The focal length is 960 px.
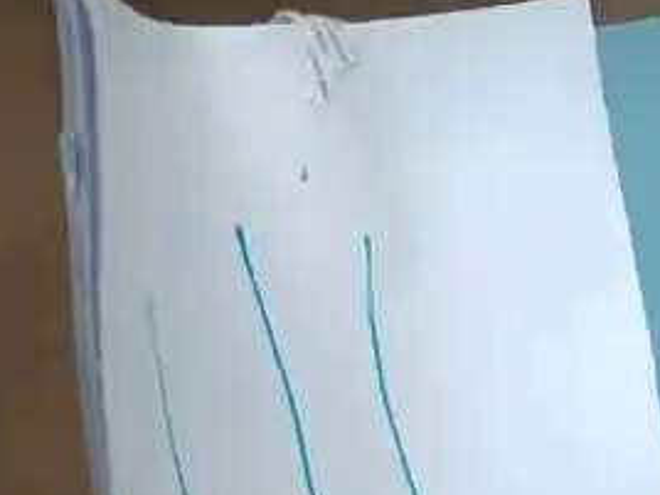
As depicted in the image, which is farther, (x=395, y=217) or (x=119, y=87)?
(x=395, y=217)

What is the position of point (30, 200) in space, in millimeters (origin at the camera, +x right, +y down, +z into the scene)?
(-98, -15, 305)

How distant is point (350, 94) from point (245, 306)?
0.064 metres

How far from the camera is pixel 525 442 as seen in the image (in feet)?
0.948

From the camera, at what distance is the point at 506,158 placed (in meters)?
0.285

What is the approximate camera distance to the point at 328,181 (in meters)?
0.249

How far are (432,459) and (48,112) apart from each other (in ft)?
0.534

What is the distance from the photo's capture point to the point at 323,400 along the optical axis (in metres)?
0.242

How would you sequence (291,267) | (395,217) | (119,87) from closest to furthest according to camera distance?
(119,87) → (291,267) → (395,217)

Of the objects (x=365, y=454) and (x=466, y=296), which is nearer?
(x=365, y=454)

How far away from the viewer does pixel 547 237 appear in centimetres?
29.2

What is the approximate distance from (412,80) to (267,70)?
47mm

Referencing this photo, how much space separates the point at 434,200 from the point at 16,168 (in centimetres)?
13.5

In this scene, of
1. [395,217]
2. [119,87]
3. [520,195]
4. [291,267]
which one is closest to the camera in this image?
[119,87]

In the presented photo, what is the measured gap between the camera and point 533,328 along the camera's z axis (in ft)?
0.950

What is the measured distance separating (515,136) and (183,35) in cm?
10.3

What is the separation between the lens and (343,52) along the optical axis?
0.261 metres

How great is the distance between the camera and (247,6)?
12.36 inches

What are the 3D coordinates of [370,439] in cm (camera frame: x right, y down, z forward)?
(1.0, 5.0, 25.0)

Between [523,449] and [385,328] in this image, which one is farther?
[523,449]

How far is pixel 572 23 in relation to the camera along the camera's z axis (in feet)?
1.075

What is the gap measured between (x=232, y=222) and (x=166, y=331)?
5.0 cm

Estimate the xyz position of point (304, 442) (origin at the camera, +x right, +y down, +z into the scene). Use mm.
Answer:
(-6, 47, 228)
